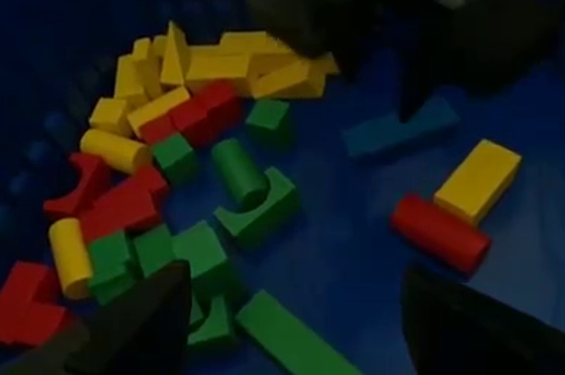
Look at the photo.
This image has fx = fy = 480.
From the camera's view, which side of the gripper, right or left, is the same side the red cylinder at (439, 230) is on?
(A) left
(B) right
B
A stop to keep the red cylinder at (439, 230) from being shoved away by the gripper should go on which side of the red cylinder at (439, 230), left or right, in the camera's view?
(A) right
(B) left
A
